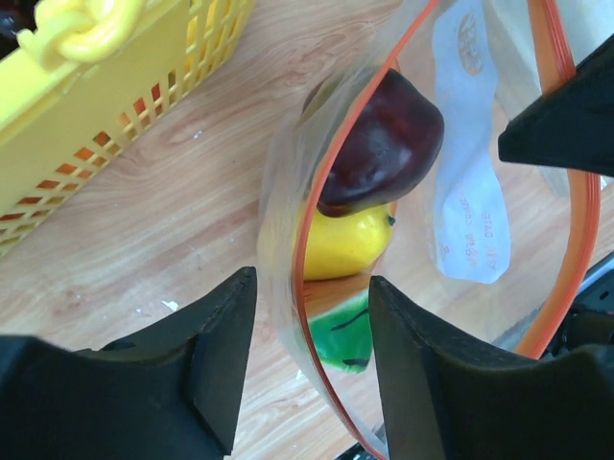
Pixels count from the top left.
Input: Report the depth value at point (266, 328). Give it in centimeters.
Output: 36.8 cm.
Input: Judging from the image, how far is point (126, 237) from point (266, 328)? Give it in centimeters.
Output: 15.5 cm.
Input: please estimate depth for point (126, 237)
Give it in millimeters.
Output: 335 mm.
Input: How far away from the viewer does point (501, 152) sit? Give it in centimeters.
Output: 15.0 cm.
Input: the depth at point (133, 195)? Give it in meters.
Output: 0.336 m.
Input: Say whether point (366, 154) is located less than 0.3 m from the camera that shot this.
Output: Yes.
